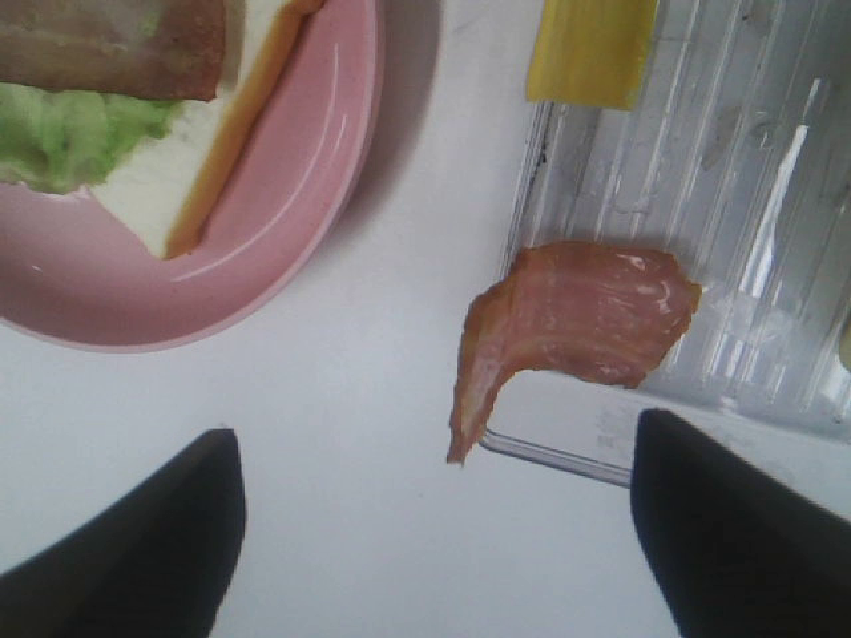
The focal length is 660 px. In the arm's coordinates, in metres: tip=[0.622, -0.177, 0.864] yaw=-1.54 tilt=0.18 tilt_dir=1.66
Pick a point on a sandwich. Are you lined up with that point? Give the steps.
Sandwich: pixel (142, 122)
Where the gripper would land: (449, 374)
Offset right in the image ≈ -0.108 m
Offset up in the image ≈ 0.045 m
Image right, in the arm's axes = (cos(yaw), sin(yaw)) = (cos(-1.54), sin(-1.54)) = (0.031, -1.000)
Image up, in the arm's axes = (-sin(yaw), cos(yaw)) = (1.000, 0.031)
Move = offset right * image right + offset up * image up = -0.108 * (0.031, -1.000) + 0.045 * (1.000, 0.031) = (0.042, 0.109) m
Goal = tip + move = (0.622, -0.177) + (0.042, 0.109) = (0.664, -0.068) m
Distance to move = sqrt(0.042^2 + 0.109^2) = 0.117 m
Lined up (within 0.02 m)? 0.117 >= 0.02, so no
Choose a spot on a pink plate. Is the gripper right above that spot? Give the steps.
Pink plate: pixel (81, 285)
Where the gripper would land: (449, 374)
Offset right in the image ≈ -0.149 m
Offset up in the image ≈ -0.017 m, after correcting for the viewing angle (in raw pixels, the point is above the landing spot)
Image right, in the arm's axes = (cos(yaw), sin(yaw)) = (cos(-1.54), sin(-1.54)) = (0.031, -1.000)
Image up, in the arm's axes = (-sin(yaw), cos(yaw)) = (1.000, 0.031)
Move = offset right * image right + offset up * image up = -0.149 * (0.031, -1.000) + (-0.017) * (1.000, 0.031) = (-0.022, 0.148) m
Goal = tip + move = (0.622, -0.177) + (-0.022, 0.148) = (0.600, -0.029) m
Distance to move = sqrt((-0.022)^2 + 0.148^2) = 0.150 m
Lined up (within 0.02 m)? 0.150 >= 0.02, so no
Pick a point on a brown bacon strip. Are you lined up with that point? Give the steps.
Brown bacon strip: pixel (595, 313)
Where the gripper would land: (449, 374)
Offset right in the image ≈ 0.040 m
Offset up in the image ≈ -0.011 m, after correcting for the viewing angle (in raw pixels, the point is above the landing spot)
Image right, in the arm's axes = (cos(yaw), sin(yaw)) = (cos(-1.54), sin(-1.54)) = (0.031, -1.000)
Image up, in the arm's axes = (-sin(yaw), cos(yaw)) = (1.000, 0.031)
Move = offset right * image right + offset up * image up = 0.040 * (0.031, -1.000) + (-0.011) * (1.000, 0.031) = (-0.010, -0.040) m
Goal = tip + move = (0.622, -0.177) + (-0.010, -0.040) = (0.612, -0.217) m
Distance to move = sqrt((-0.010)^2 + (-0.040)^2) = 0.041 m
Lined up (within 0.02 m)? 0.041 >= 0.02, so no
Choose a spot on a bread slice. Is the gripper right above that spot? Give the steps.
Bread slice: pixel (164, 192)
Where the gripper would land: (449, 374)
Offset right in the image ≈ -0.104 m
Offset up in the image ≈ 0.023 m
Image right, in the arm's axes = (cos(yaw), sin(yaw)) = (cos(-1.54), sin(-1.54)) = (0.031, -1.000)
Image up, in the arm's axes = (-sin(yaw), cos(yaw)) = (1.000, 0.031)
Move = offset right * image right + offset up * image up = -0.104 * (0.031, -1.000) + 0.023 * (1.000, 0.031) = (0.020, 0.105) m
Goal = tip + move = (0.622, -0.177) + (0.020, 0.105) = (0.642, -0.072) m
Distance to move = sqrt(0.020^2 + 0.105^2) = 0.107 m
Lined up (within 0.02 m)? 0.107 >= 0.02, so no
